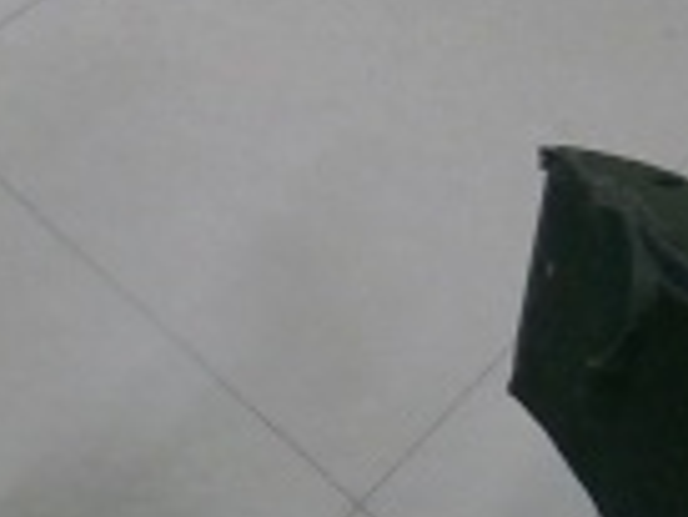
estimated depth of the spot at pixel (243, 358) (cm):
14.7
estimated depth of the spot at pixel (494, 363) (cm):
15.4
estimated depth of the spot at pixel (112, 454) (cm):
13.6
